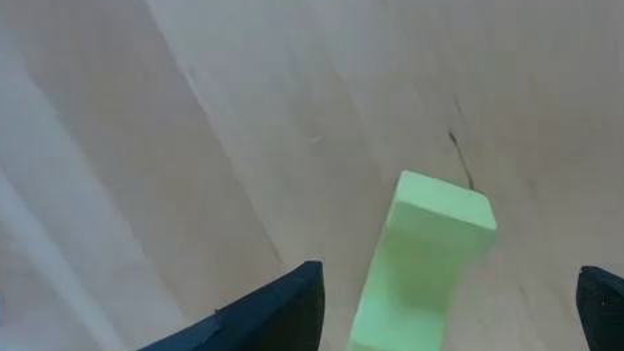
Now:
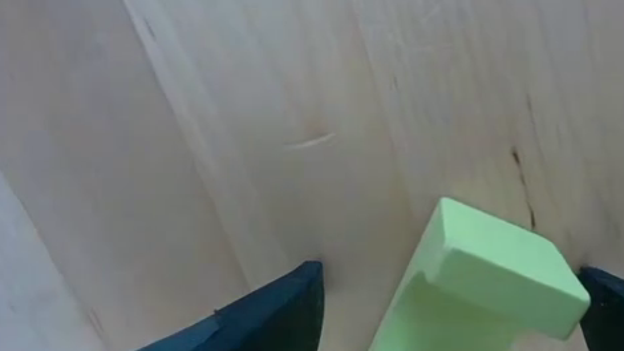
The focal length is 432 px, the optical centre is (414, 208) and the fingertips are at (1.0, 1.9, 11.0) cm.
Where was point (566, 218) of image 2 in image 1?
[492, 177]
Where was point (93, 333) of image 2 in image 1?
[168, 293]
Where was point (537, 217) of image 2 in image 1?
[473, 178]
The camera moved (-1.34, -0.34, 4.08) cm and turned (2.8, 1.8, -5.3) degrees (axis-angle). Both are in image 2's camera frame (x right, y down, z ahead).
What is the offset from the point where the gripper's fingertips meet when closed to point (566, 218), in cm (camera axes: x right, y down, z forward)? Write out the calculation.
Match in image 1: (492, 177)
Lens distortion: small
Without the rotation = (492, 177) rotated by (-2.8, -1.8, 5.3) degrees = (479, 205)
Disparity in x = 479 - 566 = -87 px
Pixels from centre = 479 - 414 = 65 px
Depth = (focal length * move right - pixels from centre * move ahead) / disparity = (432 * (-1.34) - 65 * 4.08) / (-87) = (-578.88 - 265.2) / (-87) = -844.08 / (-87) = 9.7 cm
Right of the camera = (x - centre x) * depth / focal length = (566 - 414) * 9.7 / 432 = 3.4 cm
Down from the camera = (y - centre y) * depth / focal length = (218 - 208) * 9.7 / 432 = 0.2 cm
Offset = (right, down, depth) - fingertips = (3.4, 0.2, 9.7) - (1.0, 1.9, 11.0) = (2.4, -1.7, -1.3) cm
Between the fingers? no
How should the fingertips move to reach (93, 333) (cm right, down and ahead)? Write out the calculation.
Match in image 1: (168, 293)
Lens distortion: small
Without the rotation = (168, 293) rotated by (-2.8, -1.8, 5.3) degrees = (139, 292)
Disparity in x = 139 - 93 = 46 px
Pixels from centre = 139 - 414 = -275 px
Depth = (focal length * move right - pixels from centre * move ahead) / disparity = (432 * (-1.34) - (-275) * 4.08) / 46 = (-578.88 - (-1122)) / 46 = 543.12 / 46 = 11.8 cm
Right of the camera = (x - centre x) * depth / focal length = (93 - 414) * 11.8 / 432 = -8.8 cm
Down from the camera = (y - centre y) * depth / focal length = (333 - 208) * 11.8 / 432 = 3.4 cm
Offset = (right, down, depth) - fingertips = (-8.8, 3.4, 11.8) - (1.0, 1.9, 11.0) = (-9.8, 1.5, 0.8) cm
Between the fingers? no
